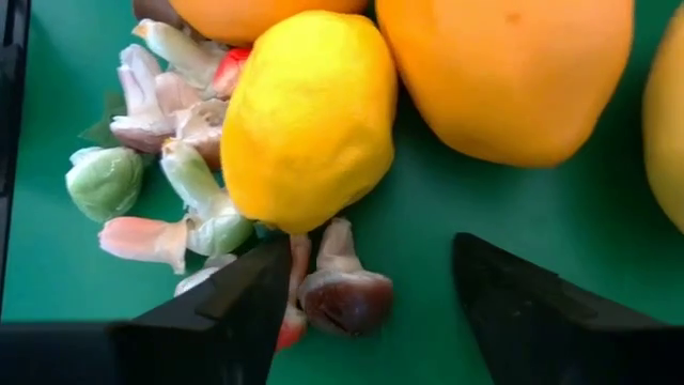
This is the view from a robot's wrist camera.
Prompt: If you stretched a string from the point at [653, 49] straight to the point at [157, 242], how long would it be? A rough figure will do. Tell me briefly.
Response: Around 0.18 metres, point to point.

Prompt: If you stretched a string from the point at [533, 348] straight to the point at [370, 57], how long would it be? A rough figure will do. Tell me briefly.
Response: Around 0.07 metres, point to point.

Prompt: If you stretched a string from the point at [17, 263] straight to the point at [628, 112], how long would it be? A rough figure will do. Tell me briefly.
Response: Around 0.24 metres, point to point.

